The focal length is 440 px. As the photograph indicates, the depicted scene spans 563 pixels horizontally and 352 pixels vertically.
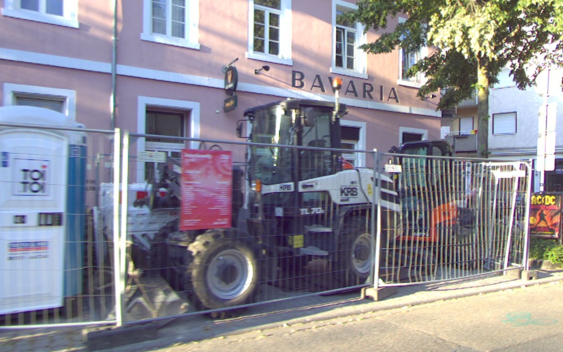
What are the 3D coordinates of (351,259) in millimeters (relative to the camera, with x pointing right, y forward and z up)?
(1029, 6376, -1170)

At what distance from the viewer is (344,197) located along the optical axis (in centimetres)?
644

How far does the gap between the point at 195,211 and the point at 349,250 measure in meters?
2.54

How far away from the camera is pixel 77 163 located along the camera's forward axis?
5.28m

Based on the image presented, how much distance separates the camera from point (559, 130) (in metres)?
27.0

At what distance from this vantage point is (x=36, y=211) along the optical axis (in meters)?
4.93

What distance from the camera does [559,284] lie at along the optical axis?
7.05 m

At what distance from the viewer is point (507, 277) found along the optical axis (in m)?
7.44

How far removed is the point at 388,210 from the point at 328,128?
5.28 ft

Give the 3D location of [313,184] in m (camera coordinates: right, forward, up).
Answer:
(0.45, 6.16, -0.11)

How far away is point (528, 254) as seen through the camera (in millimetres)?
8865

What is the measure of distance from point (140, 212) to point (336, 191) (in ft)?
10.0

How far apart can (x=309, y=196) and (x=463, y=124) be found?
28.2m

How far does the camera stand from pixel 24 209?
484 cm

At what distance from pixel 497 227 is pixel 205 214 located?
321 inches

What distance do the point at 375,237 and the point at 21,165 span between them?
4591 mm

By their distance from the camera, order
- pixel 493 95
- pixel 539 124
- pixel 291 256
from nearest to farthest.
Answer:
pixel 291 256 < pixel 539 124 < pixel 493 95

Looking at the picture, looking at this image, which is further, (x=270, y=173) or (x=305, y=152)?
(x=270, y=173)

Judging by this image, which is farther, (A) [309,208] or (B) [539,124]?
(B) [539,124]

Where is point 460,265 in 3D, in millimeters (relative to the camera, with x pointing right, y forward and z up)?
(3433, 8295, -1651)

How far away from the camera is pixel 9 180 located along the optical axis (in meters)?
4.75

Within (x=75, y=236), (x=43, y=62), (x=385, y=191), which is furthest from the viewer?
(x=43, y=62)

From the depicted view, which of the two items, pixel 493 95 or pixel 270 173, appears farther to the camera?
pixel 493 95
